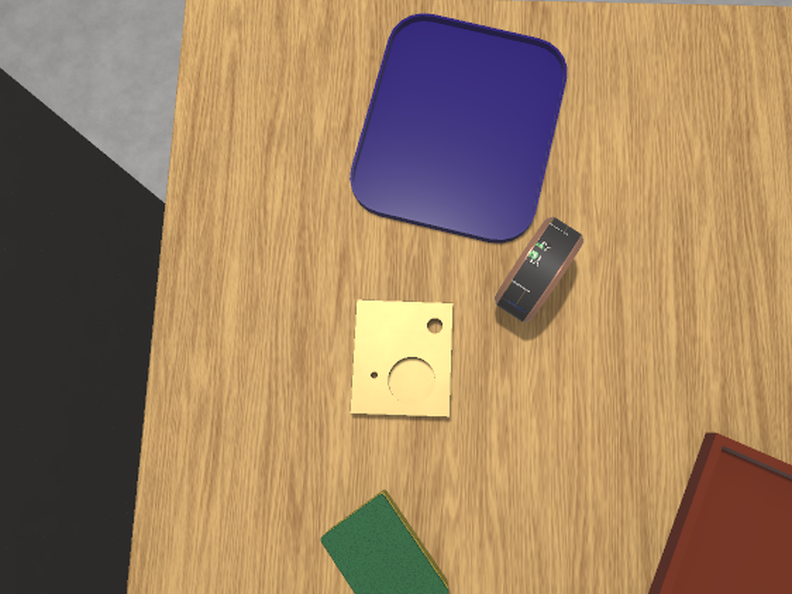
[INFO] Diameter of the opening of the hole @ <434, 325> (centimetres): 1.4
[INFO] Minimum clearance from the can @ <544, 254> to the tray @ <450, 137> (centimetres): 1.4
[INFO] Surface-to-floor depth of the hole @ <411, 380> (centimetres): 0.9
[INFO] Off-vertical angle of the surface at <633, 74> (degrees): 90
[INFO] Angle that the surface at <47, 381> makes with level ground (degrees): 90
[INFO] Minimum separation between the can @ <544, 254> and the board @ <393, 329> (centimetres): 3.7
